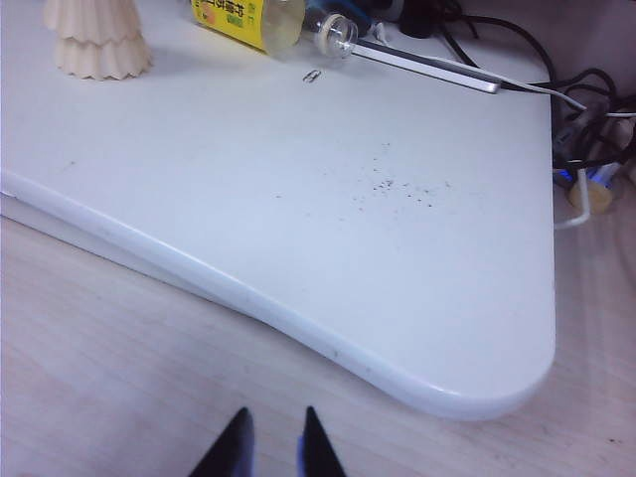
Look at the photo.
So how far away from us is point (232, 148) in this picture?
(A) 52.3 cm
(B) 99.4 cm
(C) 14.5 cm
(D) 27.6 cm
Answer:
D
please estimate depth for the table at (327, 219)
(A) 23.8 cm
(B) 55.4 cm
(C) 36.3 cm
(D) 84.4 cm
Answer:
A
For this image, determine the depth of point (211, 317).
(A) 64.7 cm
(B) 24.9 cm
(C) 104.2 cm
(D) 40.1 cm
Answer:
B
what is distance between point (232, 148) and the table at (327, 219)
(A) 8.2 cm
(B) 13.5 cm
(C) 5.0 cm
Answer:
A
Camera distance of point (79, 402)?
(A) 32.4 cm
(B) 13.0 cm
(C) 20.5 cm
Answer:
C
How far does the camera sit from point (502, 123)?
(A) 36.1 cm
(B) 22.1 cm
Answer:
A
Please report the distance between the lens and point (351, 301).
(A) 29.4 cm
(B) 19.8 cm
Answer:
B
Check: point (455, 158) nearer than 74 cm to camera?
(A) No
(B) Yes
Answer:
B
